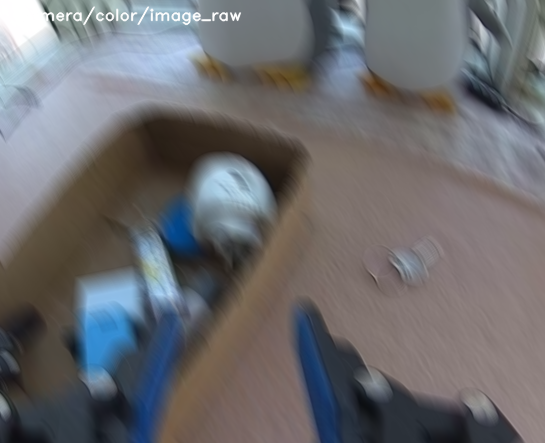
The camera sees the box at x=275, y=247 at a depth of 21.2 centimetres.
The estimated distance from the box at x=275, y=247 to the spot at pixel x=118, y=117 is 29.0 centimetres.
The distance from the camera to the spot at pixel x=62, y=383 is 20.9 centimetres.
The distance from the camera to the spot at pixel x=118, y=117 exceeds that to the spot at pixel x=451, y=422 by 32.1 centimetres.
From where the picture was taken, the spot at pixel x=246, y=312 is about 20.5 centimetres away.
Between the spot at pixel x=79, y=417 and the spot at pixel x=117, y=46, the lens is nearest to the spot at pixel x=79, y=417.
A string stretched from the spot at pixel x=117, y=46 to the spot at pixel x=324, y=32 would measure 37.2 centimetres.
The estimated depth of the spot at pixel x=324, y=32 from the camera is 34.9 centimetres.
